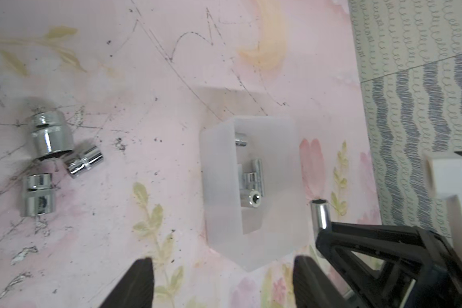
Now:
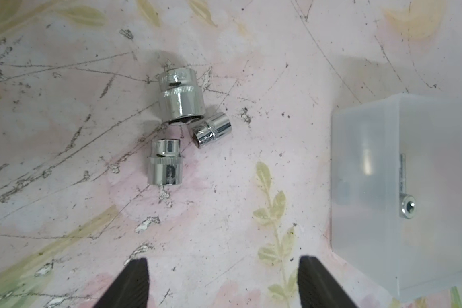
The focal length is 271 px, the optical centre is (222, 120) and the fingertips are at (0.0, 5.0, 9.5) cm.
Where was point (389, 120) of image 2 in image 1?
[229, 137]
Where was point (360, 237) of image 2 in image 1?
[223, 231]
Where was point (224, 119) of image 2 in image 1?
[96, 150]
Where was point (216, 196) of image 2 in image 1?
[95, 217]
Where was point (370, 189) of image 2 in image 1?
[224, 192]
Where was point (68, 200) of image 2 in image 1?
out of view
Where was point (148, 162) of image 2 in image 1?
[20, 198]
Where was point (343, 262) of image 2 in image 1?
[219, 255]
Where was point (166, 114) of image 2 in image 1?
[35, 152]
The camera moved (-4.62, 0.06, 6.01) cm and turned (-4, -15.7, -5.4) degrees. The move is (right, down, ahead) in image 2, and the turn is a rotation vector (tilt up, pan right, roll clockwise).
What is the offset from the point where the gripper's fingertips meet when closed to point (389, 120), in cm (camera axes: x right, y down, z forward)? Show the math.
Same point in image 1: (229, 137)
Lens distortion: small
Corrected for the turn = (229, 137) rotated by (4, 15.7, 5.4) degrees = (305, 123)
Shift in x = 305 - 389 = -84 px
Pixels from centre = 305 - 222 = 83 px
Depth = (focal length · move right - pixels from centre · move ahead) / shift = (271 · (-4.62) - 83 · 6.01) / (-84) = (-1252.02 - 498.83) / (-84) = -1750.85 / (-84) = 20.8 cm
Right of the camera = (x - centre x) · depth / focal length = (389 - 222) · 20.8 / 271 = 12.8 cm
Down from the camera = (y - centre y) · depth / focal length = (120 - 120) · 20.8 / 271 = 0.0 cm
Offset = (right, down, depth) - fingertips = (12.8, 0.0, 20.8) - (0.0, 5.0, 9.5) = (12.8, -5.0, 11.3) cm
Would closing now pinch that exact spot? no
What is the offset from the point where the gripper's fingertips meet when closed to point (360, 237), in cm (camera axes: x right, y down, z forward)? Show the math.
Same point in image 1: (223, 231)
Lens distortion: small
Corrected for the turn = (223, 231) rotated by (4, 15.7, 5.4) degrees = (288, 216)
Shift in x = 288 - 360 = -72 px
Pixels from centre = 288 - 222 = 66 px
Depth = (focal length · move right - pixels from centre · move ahead) / shift = (271 · (-4.62) - 66 · 6.01) / (-72) = (-1252.02 - 396.66) / (-72) = -1648.68 / (-72) = 22.9 cm
Right of the camera ≈ 11.7 cm
Down from the camera ≈ 9.3 cm
Offset = (right, down, depth) - fingertips = (11.7, 9.3, 22.9) - (0.0, 5.0, 9.5) = (11.7, 4.3, 13.4) cm
Would closing now pinch that exact spot? no
